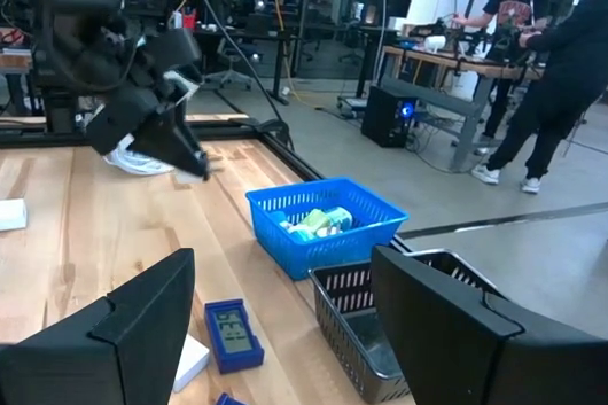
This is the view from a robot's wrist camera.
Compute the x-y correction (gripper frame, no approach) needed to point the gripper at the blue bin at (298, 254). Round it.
3 centimetres right, 12 centimetres down
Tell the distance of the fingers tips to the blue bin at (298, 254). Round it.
26 centimetres
